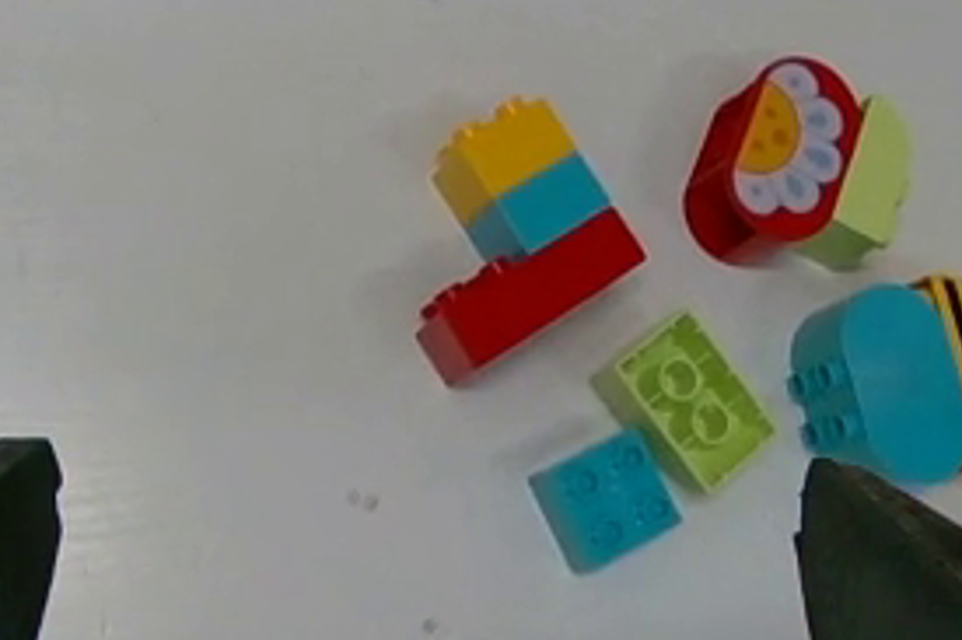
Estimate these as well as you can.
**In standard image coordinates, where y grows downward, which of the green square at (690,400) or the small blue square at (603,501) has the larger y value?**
the small blue square

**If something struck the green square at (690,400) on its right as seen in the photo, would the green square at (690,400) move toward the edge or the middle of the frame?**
the middle

